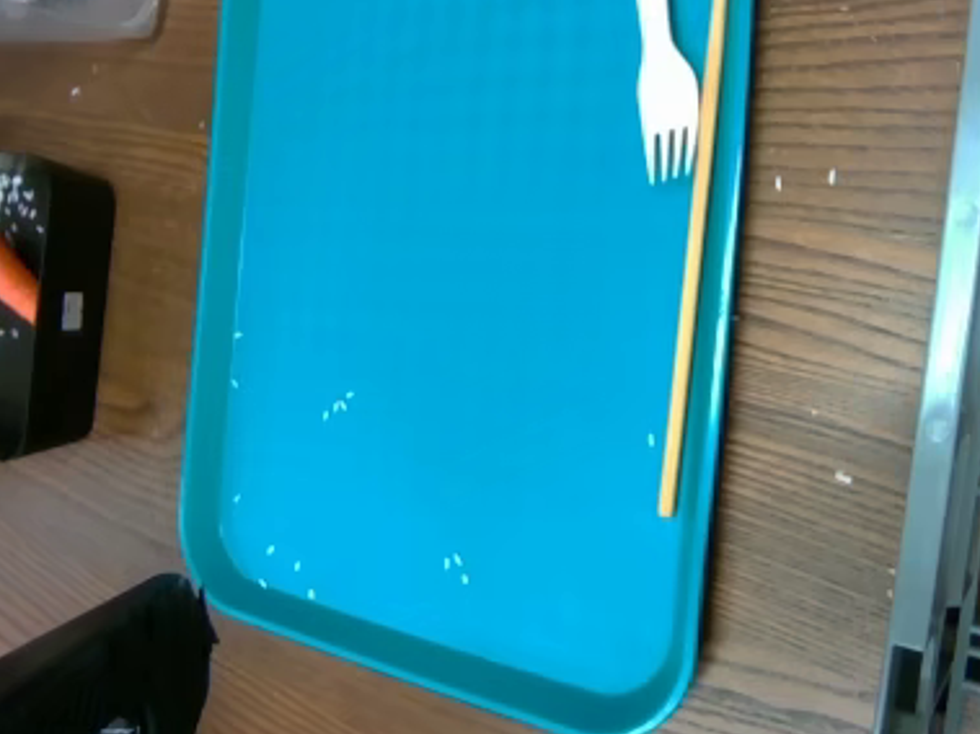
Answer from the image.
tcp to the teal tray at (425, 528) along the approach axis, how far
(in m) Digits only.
0.245
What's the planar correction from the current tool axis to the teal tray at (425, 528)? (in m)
left: 0.082 / down: 0.183
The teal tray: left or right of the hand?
left
